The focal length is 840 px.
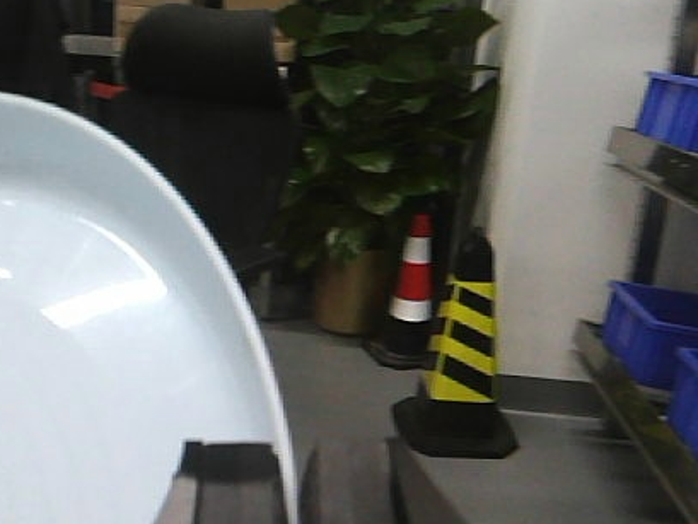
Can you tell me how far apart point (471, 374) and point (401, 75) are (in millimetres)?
912

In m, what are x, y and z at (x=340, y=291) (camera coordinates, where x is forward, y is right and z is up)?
(2.917, -0.029, -0.100)

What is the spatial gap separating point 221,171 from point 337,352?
1245 mm

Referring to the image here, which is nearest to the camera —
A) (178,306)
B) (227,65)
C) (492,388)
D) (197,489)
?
(197,489)

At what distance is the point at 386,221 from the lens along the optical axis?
277.3 centimetres

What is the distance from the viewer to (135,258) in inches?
7.10

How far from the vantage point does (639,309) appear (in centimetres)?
205.6

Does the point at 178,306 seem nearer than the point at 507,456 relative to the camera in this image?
Yes

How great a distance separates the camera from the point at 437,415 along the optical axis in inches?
91.01

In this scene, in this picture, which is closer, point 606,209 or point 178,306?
point 178,306

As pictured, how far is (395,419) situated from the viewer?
2.427m

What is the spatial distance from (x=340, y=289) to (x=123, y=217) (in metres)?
2.736

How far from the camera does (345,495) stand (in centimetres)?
9.5

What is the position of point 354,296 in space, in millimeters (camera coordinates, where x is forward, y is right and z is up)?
(2911, 18, -117)

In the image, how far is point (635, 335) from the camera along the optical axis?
206.1cm

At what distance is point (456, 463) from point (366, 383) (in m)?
0.495

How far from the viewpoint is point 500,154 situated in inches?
101.82

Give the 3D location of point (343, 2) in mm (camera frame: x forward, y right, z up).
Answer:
(2689, -17, 821)

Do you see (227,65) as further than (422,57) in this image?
No

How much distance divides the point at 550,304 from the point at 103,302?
2383 millimetres

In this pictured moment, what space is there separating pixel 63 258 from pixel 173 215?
0.108 ft

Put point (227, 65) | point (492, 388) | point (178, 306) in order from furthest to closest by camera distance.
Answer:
1. point (492, 388)
2. point (227, 65)
3. point (178, 306)

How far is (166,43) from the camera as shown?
1.769 m
